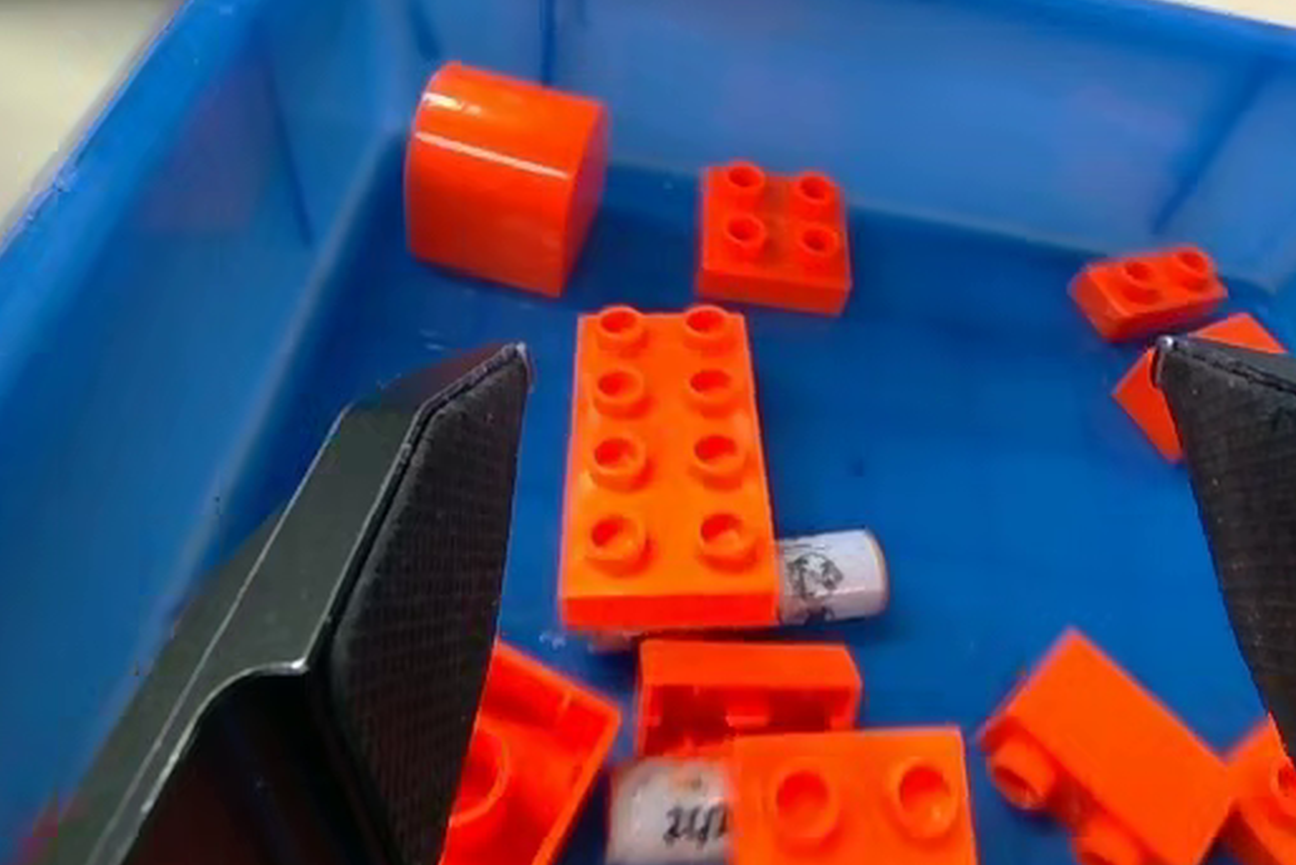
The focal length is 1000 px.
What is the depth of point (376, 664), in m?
0.061
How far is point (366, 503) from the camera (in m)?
0.066
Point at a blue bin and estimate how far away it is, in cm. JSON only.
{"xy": [729, 11], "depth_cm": 19.7}
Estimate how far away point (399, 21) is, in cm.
19.9
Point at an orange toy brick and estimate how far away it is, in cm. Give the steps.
Pixel: (505, 150)
Edge pixels: (475, 276), (527, 83)
Size in pixels = sqrt((527 - 475)^2 + (276 - 83)^2) = 200 px
Real size: about 3.7 cm
Depth = focal length * real size / size in pixels = 1000 * 3.7 / 200 = 18.5 cm
